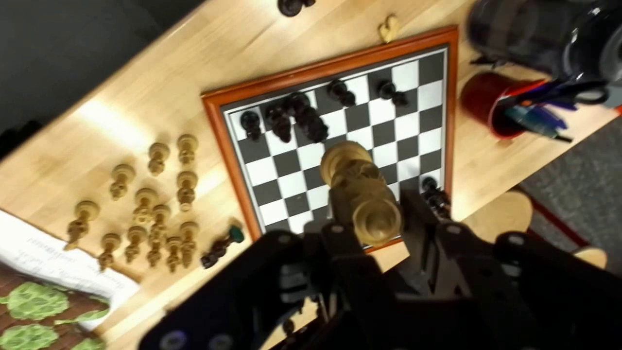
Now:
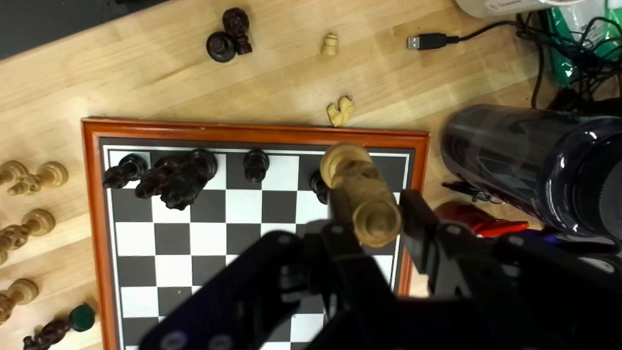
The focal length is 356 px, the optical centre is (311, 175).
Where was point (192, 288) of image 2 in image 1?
[307, 193]
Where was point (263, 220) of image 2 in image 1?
[348, 131]
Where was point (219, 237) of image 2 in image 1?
[319, 152]
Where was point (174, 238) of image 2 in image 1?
[288, 163]
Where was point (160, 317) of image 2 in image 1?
[289, 218]
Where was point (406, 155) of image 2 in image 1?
[444, 50]
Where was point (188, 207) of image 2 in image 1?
[294, 137]
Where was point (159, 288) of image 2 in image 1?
[285, 199]
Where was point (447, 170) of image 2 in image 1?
[472, 50]
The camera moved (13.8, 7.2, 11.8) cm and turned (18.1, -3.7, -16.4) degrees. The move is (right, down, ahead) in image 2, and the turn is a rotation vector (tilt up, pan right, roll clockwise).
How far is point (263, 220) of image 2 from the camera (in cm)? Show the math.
Match in image 1: (348, 131)
Lens distortion: small
Corrected for the turn = (348, 131) rotated by (-18.1, 3.7, 16.4) degrees = (367, 259)
Shift in x = 367 − 263 = 104 px
Pixels from centre = 367 − 311 = 56 px
Depth = (focal length × move right − pixels from centre × move ahead) / shift = (356 × 13.8 − 56 × 11.8) / 104 = (4912.8 − 660.8) / 104 = 4252 / 104 = 40.9 cm
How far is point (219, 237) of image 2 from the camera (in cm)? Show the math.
Match in image 1: (319, 152)
Lens distortion: small
Corrected for the turn = (319, 152) rotated by (-18.1, 3.7, 16.4) degrees = (332, 272)
Shift in x = 332 − 219 = 113 px
Pixels from centre = 332 − 311 = 21 px
Depth = (focal length × move right − pixels from centre × move ahead) / shift = (356 × 13.8 − 21 × 11.8) / 113 = (4912.8 − 247.8) / 113 = 4665 / 113 = 41.3 cm
